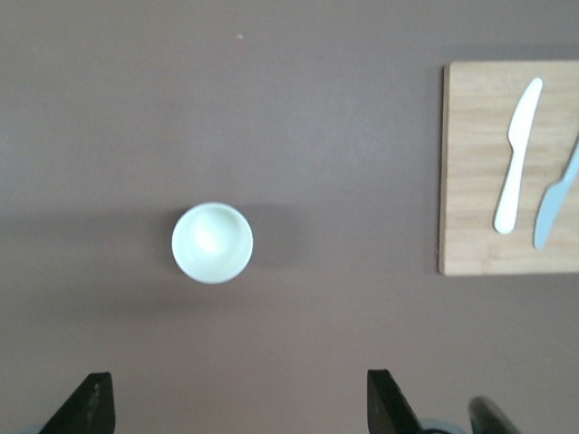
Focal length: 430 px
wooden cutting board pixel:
x=489, y=174
